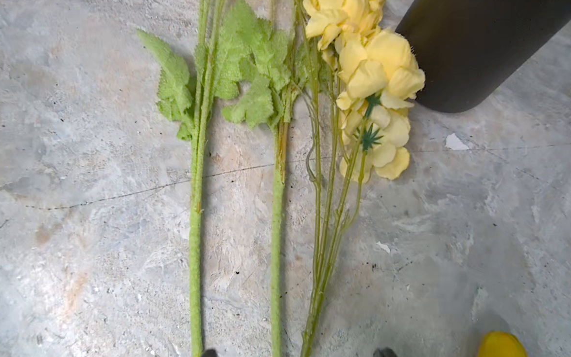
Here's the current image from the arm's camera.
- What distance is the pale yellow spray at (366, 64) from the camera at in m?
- 0.224 m
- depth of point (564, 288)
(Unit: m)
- 0.261 m
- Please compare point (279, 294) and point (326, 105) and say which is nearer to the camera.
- point (279, 294)
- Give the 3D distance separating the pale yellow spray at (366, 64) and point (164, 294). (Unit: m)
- 0.199 m
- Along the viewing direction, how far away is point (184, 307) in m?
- 0.218 m
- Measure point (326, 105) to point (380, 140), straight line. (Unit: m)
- 0.062 m
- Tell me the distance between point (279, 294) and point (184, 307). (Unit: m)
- 0.064 m
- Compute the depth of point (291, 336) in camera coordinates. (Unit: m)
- 0.222 m
